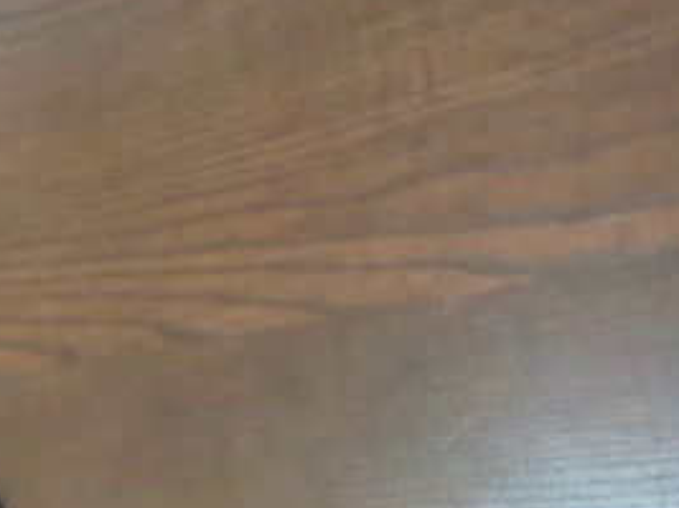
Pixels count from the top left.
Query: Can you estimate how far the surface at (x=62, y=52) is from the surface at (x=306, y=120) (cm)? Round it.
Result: 18 cm
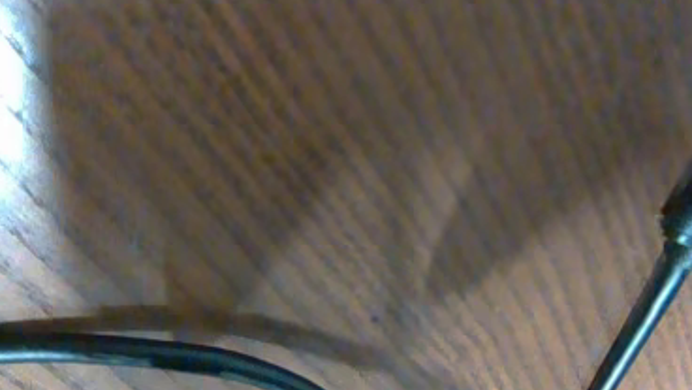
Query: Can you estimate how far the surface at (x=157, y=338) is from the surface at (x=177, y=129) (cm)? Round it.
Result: 4 cm
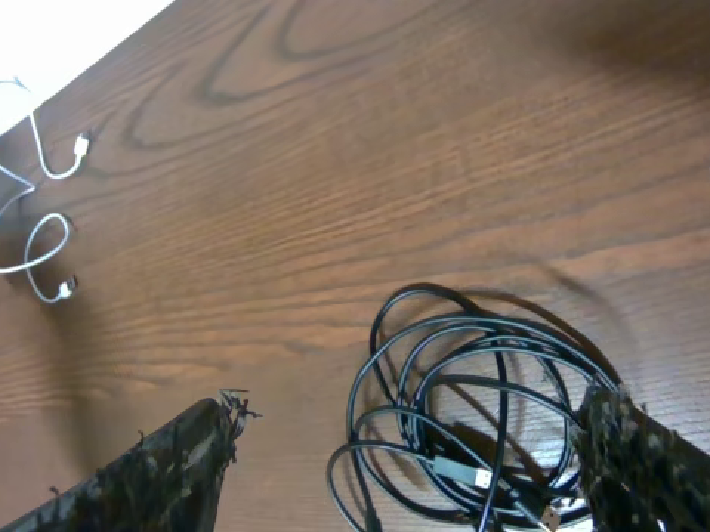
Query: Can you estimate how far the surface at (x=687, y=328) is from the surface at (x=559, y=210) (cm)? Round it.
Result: 9 cm
